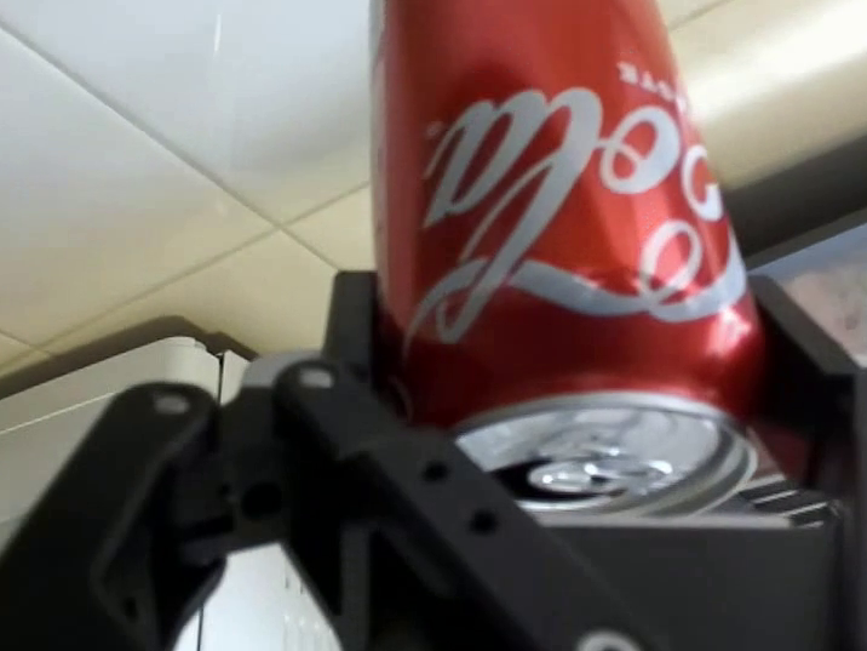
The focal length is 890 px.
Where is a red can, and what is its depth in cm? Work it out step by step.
Position in the image: (534, 86)
Edges: (374, 245), (713, 177)
Apparent size = √((713 - 374)² + (245 - 177)²) = 346 px
Actual size ≈ 5.7 cm
Depth = focal length × actual size / apparent size = 890 × 5.7 / 346 = 14.7 cm
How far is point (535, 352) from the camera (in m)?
0.124
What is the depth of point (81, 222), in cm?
35.2
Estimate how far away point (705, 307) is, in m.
0.129
